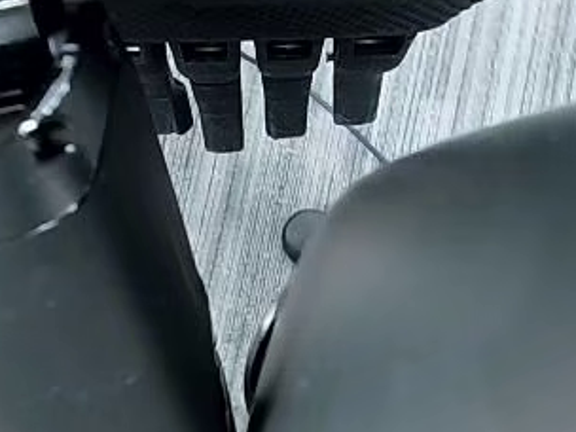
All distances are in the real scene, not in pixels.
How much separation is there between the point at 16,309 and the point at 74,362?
1.2cm

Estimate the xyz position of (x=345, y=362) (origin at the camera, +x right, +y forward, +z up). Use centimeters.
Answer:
(0.7, 7.7, -1.9)

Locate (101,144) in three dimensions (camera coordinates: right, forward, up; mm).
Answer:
(-20, 60, 8)

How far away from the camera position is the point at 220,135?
152mm

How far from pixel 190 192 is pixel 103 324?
1.537ft

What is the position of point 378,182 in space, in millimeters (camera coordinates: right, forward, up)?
(16, 105, 6)

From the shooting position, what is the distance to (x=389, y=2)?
0.228ft

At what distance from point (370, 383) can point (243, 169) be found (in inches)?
18.82

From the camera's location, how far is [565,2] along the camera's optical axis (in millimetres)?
577

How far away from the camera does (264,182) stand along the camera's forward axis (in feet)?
1.785

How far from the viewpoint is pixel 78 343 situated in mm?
73

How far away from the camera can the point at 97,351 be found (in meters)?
0.074

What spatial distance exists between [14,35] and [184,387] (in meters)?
0.056

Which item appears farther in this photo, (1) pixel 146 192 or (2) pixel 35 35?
(1) pixel 146 192

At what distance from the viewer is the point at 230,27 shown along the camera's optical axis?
72 mm

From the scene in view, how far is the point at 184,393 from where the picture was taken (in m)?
0.084

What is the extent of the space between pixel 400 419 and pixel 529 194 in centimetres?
2.9

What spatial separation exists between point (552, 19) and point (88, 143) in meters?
0.612

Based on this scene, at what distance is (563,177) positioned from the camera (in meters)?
0.066
